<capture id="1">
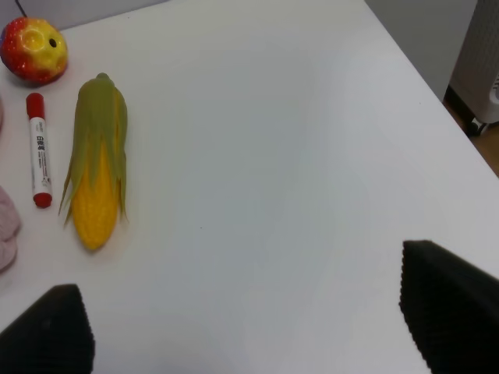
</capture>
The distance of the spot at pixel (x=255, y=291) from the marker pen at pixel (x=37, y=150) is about 248 mm.
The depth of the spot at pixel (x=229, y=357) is 309 mm.
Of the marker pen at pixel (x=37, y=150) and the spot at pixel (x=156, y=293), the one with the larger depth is the marker pen at pixel (x=37, y=150).
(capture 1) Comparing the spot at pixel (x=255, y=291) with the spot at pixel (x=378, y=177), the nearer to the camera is the spot at pixel (x=255, y=291).
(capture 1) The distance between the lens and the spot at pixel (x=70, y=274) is 362 mm.
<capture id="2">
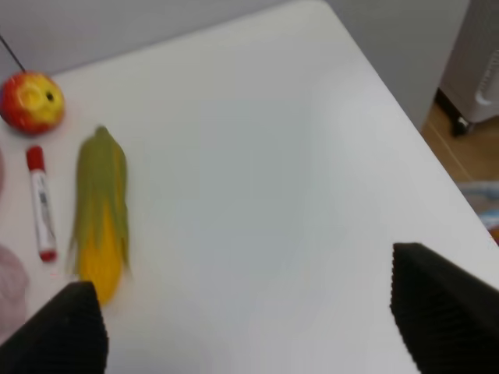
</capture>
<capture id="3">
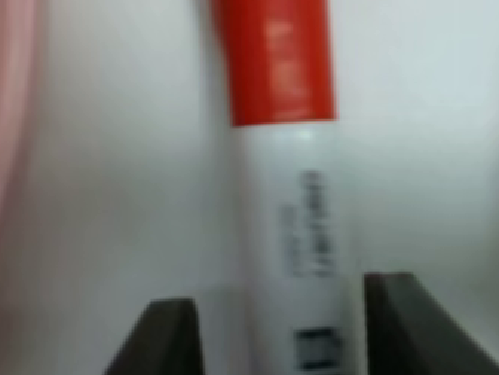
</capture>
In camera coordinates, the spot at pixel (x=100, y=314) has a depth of 136 mm.
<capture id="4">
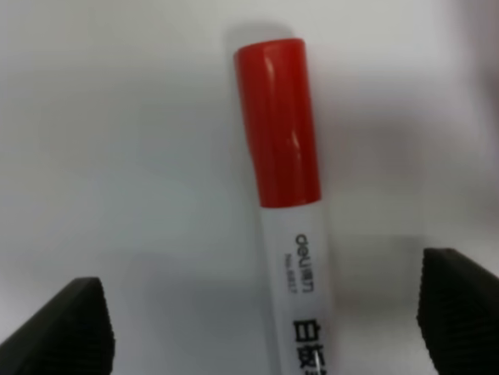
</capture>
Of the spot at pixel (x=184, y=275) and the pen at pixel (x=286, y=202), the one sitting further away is the spot at pixel (x=184, y=275).
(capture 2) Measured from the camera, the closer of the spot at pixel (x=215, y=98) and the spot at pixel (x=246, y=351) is the spot at pixel (x=246, y=351).
